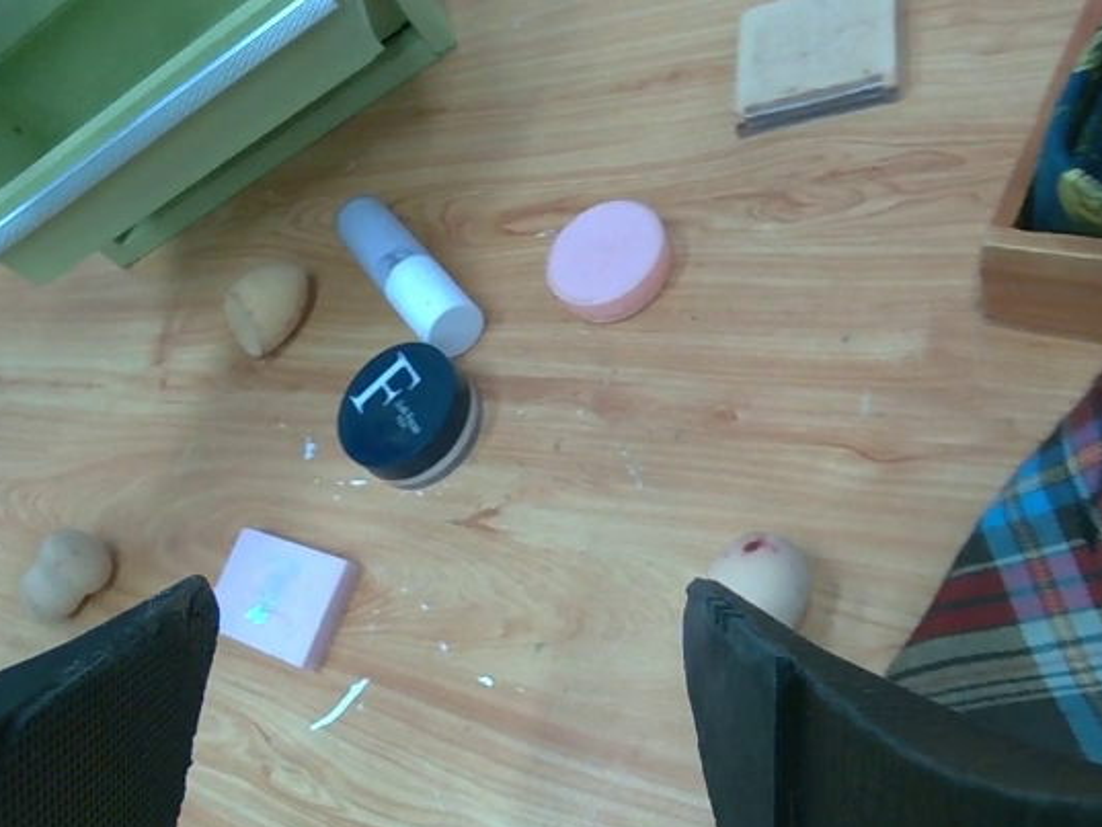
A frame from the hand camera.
If a strip of tape covers one side edge of the picture far enough to hide the white tube but not the pink round disc, which edge is it on: right or left?
A. left B. right
A.
For a viewer looking at a mirror reflection of this photo, which item sits on the right-hand side, the white tube or the pink round disc?
A. the pink round disc B. the white tube
B.
